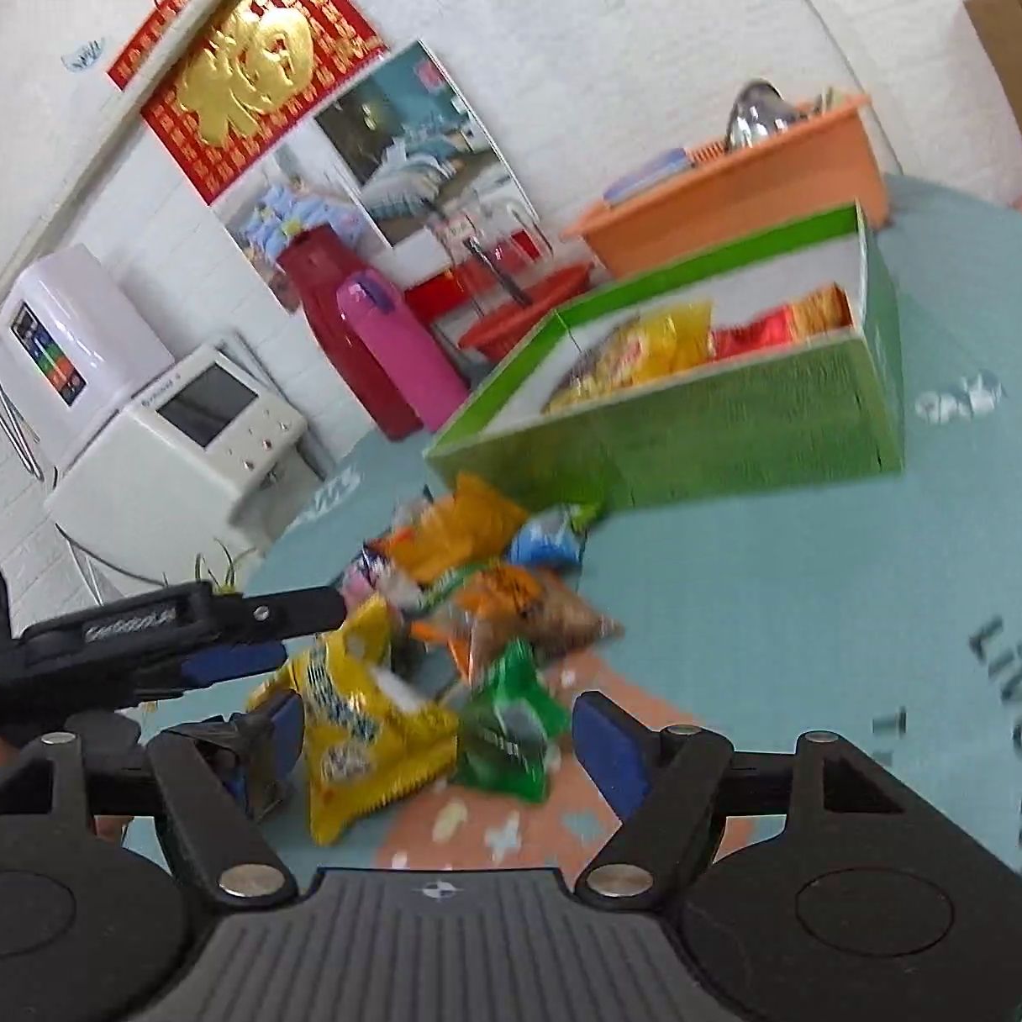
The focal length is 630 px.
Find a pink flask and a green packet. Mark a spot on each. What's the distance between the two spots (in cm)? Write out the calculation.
Pink flask: pixel (374, 305), depth: about 59.5 cm
Green packet: pixel (509, 719), depth: about 21.7 cm
Gap in the image plane: about 31.7 cm
Depth gap = 59.5 - 21.7 = 37.8 cm
Total distance = sqrt(gap in the image plane^2 + depth gap^2) = sqrt(31.7^2 + 37.8^2) = 49.3 cm
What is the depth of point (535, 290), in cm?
67.7
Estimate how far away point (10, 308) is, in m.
0.72
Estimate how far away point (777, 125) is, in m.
0.35
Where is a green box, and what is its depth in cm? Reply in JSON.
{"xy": [813, 411], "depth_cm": 21.5}
